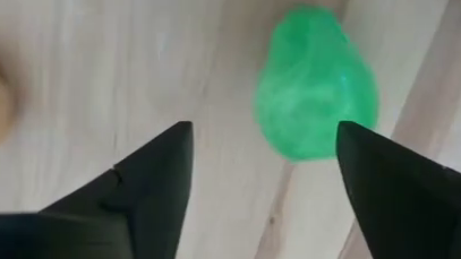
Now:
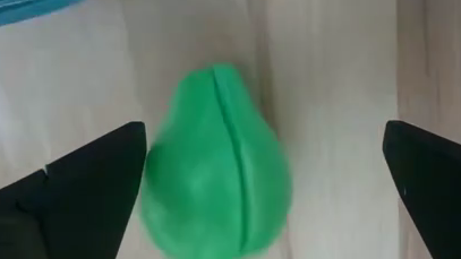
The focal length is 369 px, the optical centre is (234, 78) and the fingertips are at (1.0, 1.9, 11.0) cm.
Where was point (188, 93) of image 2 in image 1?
[291, 30]
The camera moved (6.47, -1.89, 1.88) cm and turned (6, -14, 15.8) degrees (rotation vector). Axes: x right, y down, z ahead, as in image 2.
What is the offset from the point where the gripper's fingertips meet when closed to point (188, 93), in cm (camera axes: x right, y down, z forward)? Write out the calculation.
Same point in image 1: (291, 30)
Lens distortion: small
With the camera's turn undone = (291, 30) rotated by (-6, 14, -15.8) degrees = (375, 39)
Shift in x = 375 − 188 = 187 px
Pixels from centre = 375 − 234 = 141 px
Depth = (focal length × move right − pixels from centre × move ahead) ÷ shift = (369 × 6.47 − 141 × 1.88) ÷ 187 = (2387.43 − 265.08) ÷ 187 = 2122.35 ÷ 187 = 11.3 cm
Right of the camera = (x − centre x) × depth ÷ focal length = (188 − 234) × 11.3 ÷ 369 = -1.4 cm
Down from the camera = (y − centre y) × depth ÷ focal length = (93 − 78) × 11.3 ÷ 369 = 0.5 cm
Offset = (right, down, depth) − fingertips = (-1.4, 0.5, 11.3) − (1.0, 1.9, 11.0) = (-2.4, -1.4, 0.3) cm
Between the fingers? maybe
